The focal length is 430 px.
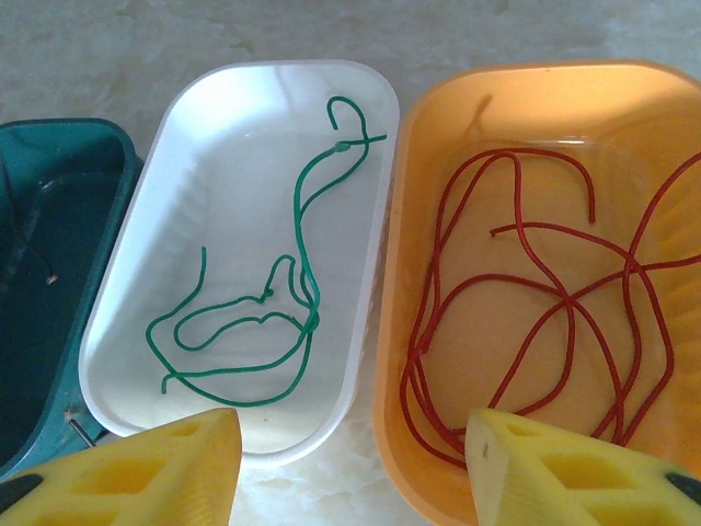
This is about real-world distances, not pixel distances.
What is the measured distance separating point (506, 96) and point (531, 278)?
0.368ft

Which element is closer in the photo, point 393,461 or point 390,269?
point 393,461

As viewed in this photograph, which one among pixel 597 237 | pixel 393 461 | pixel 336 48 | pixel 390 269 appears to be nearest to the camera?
pixel 393 461

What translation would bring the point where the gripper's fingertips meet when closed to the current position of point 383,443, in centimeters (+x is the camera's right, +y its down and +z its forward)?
(1.4, 4.3, 9.9)

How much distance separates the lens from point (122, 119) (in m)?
0.394

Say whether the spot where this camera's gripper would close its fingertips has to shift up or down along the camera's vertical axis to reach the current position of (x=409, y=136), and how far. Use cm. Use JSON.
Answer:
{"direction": "up", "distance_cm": 11.0}

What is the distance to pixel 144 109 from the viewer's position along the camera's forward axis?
0.392 m

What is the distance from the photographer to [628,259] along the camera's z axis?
0.773 feet

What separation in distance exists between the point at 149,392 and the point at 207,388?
1.41 inches

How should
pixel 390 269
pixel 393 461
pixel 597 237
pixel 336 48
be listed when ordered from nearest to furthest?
pixel 393 461 → pixel 390 269 → pixel 597 237 → pixel 336 48

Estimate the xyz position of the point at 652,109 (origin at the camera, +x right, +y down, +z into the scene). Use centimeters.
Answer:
(17.0, -8.9, 24.0)

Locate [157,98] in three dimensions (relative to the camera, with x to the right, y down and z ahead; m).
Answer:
(-0.178, -0.156, 0.394)

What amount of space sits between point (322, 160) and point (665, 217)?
0.223 m

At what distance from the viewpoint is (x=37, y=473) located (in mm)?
64

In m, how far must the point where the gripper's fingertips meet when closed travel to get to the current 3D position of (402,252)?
0.148

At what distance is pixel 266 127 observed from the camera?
337 mm

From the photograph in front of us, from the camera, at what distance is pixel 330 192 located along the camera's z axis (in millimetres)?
315

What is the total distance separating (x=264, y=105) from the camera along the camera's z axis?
319 millimetres

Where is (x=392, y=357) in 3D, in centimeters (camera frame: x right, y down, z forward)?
(2.1, 4.5, 21.4)

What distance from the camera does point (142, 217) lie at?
275mm

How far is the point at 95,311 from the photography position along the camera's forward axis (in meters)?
0.248

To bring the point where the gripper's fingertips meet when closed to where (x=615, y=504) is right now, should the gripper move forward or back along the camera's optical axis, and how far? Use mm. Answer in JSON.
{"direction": "back", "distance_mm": 35}

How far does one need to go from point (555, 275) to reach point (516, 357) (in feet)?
0.205

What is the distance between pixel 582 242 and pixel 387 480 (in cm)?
18.5

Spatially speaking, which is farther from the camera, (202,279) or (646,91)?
(202,279)

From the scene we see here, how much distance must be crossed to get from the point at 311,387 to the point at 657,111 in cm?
25.7

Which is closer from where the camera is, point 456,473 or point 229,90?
point 456,473
